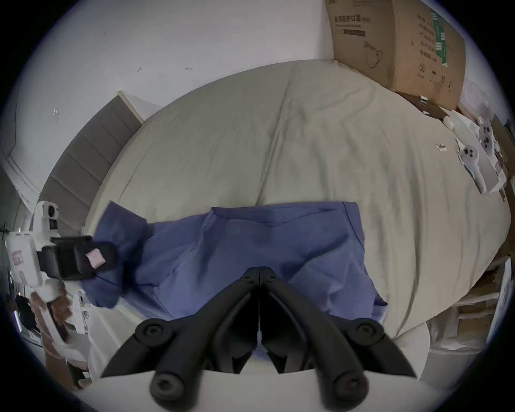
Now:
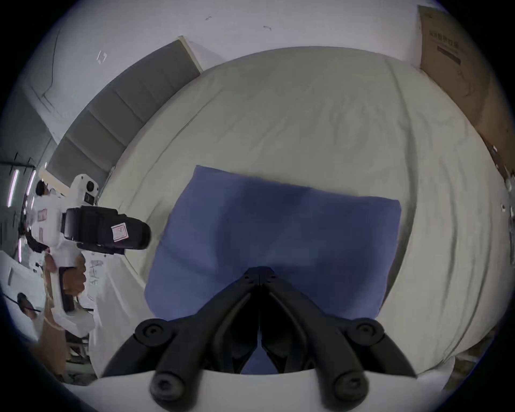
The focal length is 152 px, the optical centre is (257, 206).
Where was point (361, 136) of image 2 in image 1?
[227, 160]
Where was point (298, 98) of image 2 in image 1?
[194, 142]
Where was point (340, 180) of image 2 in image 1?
[205, 201]
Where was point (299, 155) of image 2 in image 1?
[184, 191]
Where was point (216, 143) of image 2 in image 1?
[144, 195]
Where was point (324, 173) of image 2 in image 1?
[196, 199]
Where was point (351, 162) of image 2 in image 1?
[214, 184]
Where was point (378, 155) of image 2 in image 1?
[236, 170]
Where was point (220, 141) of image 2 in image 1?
[146, 193]
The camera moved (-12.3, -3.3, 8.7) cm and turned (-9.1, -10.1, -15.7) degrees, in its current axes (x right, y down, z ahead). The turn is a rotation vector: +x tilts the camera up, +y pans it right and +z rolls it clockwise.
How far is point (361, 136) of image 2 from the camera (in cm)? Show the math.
In image 1: (227, 160)
Lens distortion: too large to triangulate
Depth ≈ 16.6 cm
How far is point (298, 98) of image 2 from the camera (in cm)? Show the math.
In image 1: (194, 142)
Lens distortion: too large to triangulate
Depth ≈ 24.3 cm
